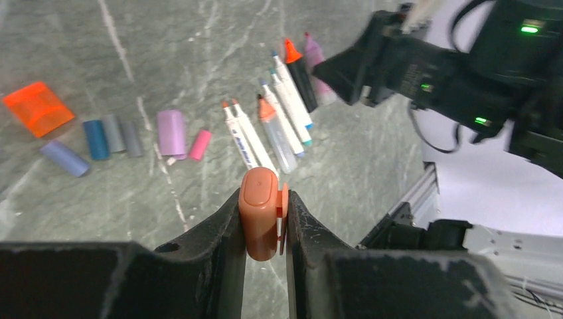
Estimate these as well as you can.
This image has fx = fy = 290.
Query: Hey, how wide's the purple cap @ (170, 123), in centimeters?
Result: 2.3
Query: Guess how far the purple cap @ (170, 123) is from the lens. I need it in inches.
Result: 9.9
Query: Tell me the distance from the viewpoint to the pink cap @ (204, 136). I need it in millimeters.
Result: 284
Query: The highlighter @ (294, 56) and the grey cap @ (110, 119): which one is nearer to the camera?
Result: grey cap
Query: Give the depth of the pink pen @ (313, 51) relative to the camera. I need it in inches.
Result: 16.1
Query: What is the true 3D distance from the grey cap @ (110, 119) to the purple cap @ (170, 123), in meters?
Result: 0.046
